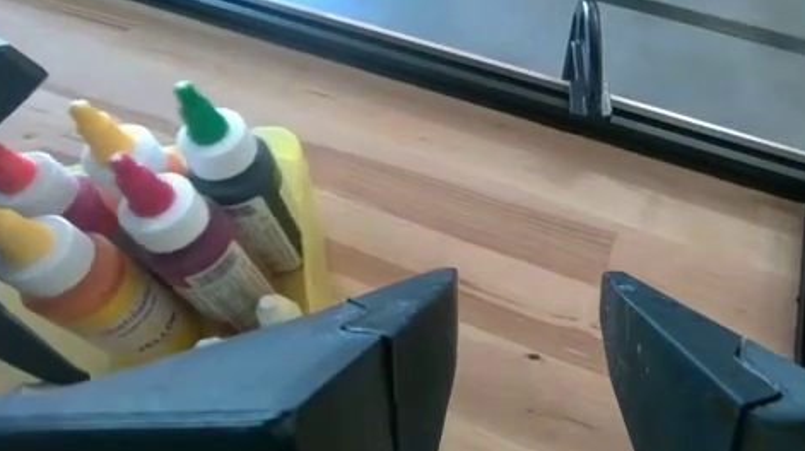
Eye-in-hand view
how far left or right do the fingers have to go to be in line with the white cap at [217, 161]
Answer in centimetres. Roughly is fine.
Left by 12 cm.
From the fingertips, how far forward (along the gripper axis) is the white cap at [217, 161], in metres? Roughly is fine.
About 0.12 m.
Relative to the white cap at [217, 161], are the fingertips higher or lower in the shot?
Lower.
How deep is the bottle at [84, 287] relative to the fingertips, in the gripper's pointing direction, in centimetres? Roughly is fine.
About 8 cm.
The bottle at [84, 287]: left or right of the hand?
Left.
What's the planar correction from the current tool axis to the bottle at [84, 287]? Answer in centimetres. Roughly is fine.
Left by 16 cm; down by 4 cm.
